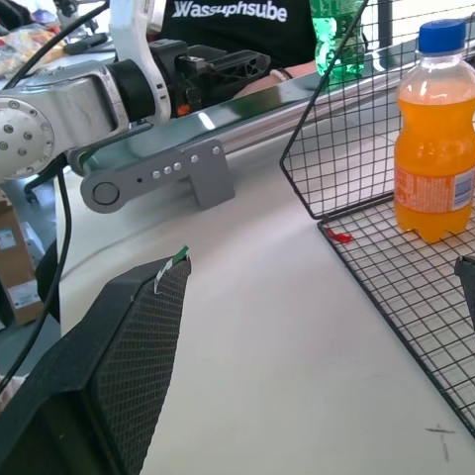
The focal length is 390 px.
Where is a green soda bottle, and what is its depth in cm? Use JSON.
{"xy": [329, 25], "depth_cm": 44.9}
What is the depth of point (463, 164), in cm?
28.3
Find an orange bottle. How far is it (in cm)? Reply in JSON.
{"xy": [440, 91], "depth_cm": 25.9}
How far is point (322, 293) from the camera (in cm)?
29.9
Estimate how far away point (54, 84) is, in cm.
29.8
